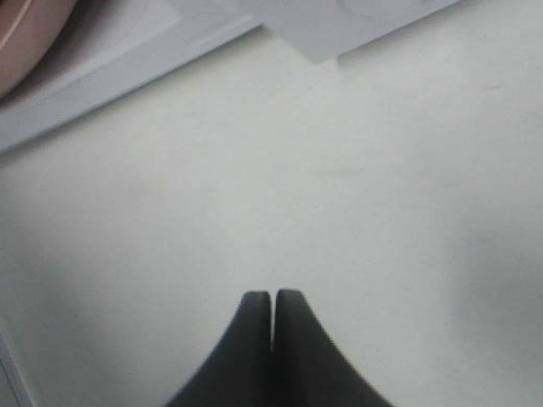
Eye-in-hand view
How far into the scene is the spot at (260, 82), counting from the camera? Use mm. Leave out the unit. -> 266
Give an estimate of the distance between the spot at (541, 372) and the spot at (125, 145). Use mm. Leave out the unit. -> 236
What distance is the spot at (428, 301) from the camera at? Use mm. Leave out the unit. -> 203
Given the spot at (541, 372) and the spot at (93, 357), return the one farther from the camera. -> spot at (93, 357)
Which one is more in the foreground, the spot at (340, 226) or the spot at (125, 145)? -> spot at (340, 226)
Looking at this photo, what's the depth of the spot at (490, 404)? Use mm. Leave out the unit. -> 186
